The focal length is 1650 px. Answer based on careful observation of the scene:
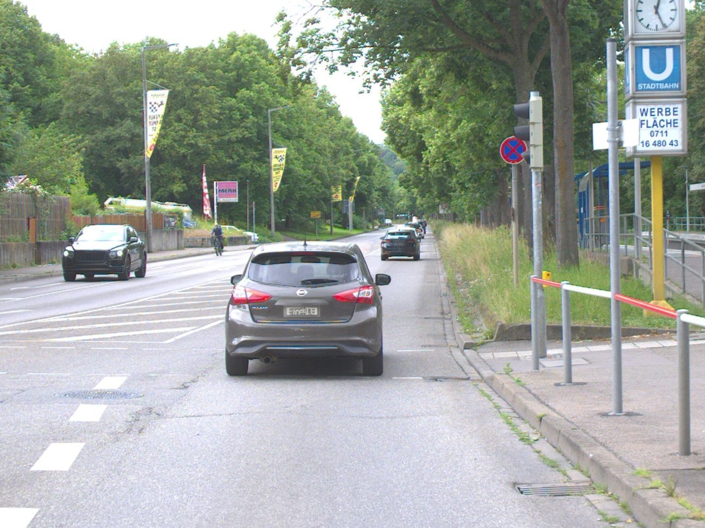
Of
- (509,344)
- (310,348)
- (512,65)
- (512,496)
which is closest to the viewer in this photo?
(512,496)

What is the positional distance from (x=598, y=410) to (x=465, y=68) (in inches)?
1231

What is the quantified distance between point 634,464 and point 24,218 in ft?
172

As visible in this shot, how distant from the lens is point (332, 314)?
17352 millimetres

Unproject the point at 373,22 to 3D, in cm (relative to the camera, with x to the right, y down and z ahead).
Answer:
(48, -551, 3780)

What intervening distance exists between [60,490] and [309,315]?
738cm

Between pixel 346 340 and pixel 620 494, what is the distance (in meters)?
7.50

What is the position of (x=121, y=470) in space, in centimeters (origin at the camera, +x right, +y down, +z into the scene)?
(-157, 139, 1117)

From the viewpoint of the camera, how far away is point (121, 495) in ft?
32.9

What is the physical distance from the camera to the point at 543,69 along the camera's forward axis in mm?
36020

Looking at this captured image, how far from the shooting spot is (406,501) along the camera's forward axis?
1004 cm

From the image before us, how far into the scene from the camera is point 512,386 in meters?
16.8

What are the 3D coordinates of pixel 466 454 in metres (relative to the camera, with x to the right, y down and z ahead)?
(0.85, 1.42, 12.38)

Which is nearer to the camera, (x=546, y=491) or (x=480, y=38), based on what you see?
(x=546, y=491)

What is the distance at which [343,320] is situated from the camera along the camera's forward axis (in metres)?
17.4

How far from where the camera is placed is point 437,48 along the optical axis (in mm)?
36973

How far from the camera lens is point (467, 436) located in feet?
43.9

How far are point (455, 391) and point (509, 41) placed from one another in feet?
87.9

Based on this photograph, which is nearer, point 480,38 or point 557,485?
point 557,485

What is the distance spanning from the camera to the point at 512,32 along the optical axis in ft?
120

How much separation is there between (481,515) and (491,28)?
30751 mm

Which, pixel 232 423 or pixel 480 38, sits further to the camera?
pixel 480 38

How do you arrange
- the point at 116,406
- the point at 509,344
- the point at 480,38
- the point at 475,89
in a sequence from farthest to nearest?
the point at 475,89
the point at 480,38
the point at 509,344
the point at 116,406
